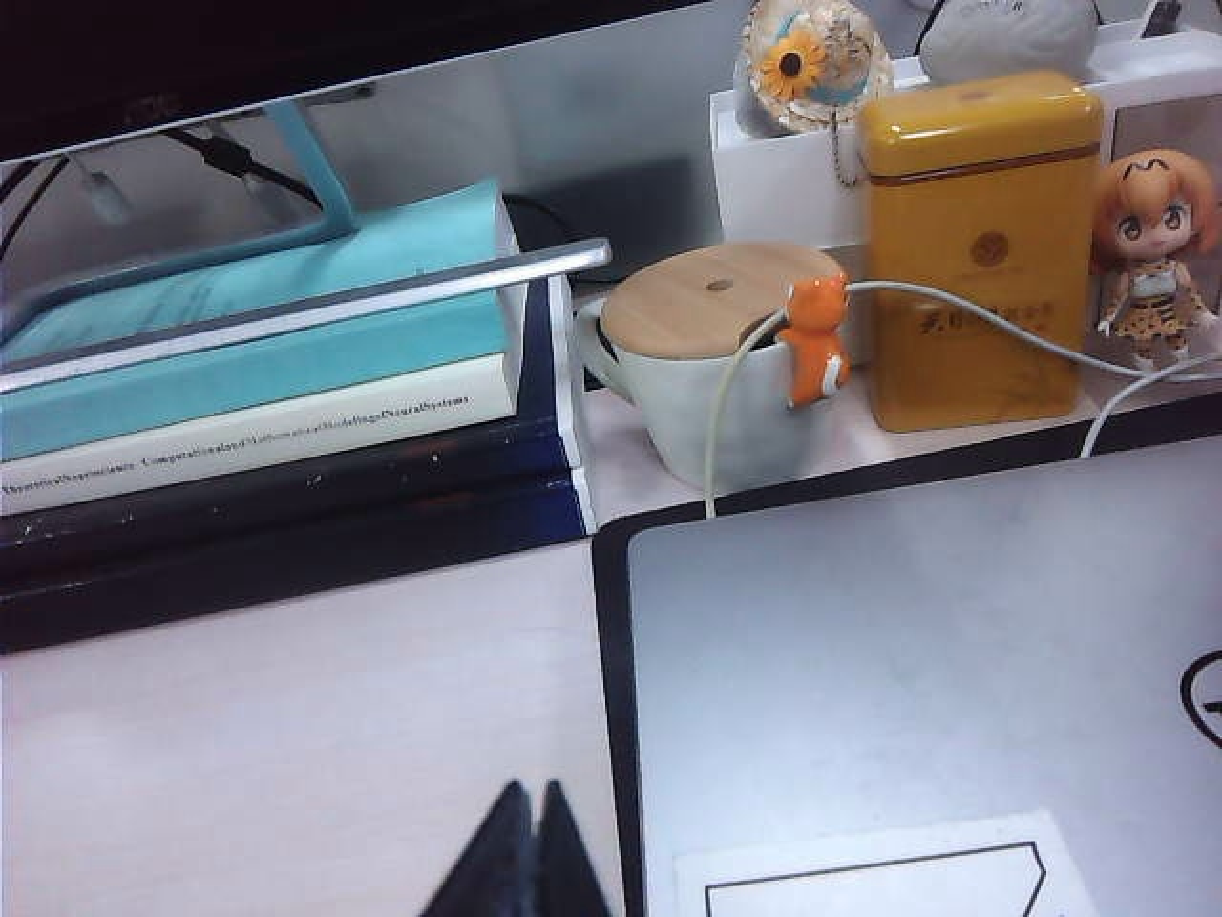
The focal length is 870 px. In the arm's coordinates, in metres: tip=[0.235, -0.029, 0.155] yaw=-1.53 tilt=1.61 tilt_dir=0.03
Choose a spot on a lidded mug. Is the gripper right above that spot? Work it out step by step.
Lidded mug: at (715, 375)
Going straight down, the gripper lands: below the picture
Offset right in the picture ≈ 0.029 m
Offset up in the picture ≈ 0.243 m
Picture right, in the arm's axes = (cos(yaw), sin(yaw)) = (cos(-1.53), sin(-1.53)) = (0.041, -0.999)
Picture up, in the arm's axes = (-sin(yaw), cos(yaw)) = (0.999, 0.041)
Move = offset right × picture right + offset up × picture up = 0.029 × (0.041, -0.999) + 0.243 × (0.999, 0.041) = (0.244, -0.019) m
New position = tip + move = (0.235, -0.029) + (0.244, -0.019) = (0.479, -0.048) m
Length of the move = √(0.244² + (-0.019)²) = 0.245 m
Lined up (within 0.02 m)? 0.245 ≥ 0.02, so no
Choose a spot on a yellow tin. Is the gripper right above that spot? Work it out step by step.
Yellow tin: at (980, 251)
Going straight down, the gripper lands: below the picture
Offset right in the picture ≈ 0.141 m
Offset up in the picture ≈ 0.281 m
Picture right, in the arm's axes = (cos(yaw), sin(yaw)) = (cos(-1.53), sin(-1.53)) = (0.041, -0.999)
Picture up, in the arm's axes = (-sin(yaw), cos(yaw)) = (0.999, 0.041)
Move = offset right × picture right + offset up × picture up = 0.141 × (0.041, -0.999) + 0.281 × (0.999, 0.041) = (0.287, -0.129) m
New position = tip + move = (0.235, -0.029) + (0.287, -0.129) = (0.522, -0.158) m
Length of the move = √(0.287² + (-0.129)²) = 0.315 m
Lined up (within 0.02 m)? 0.315 ≥ 0.02, so no
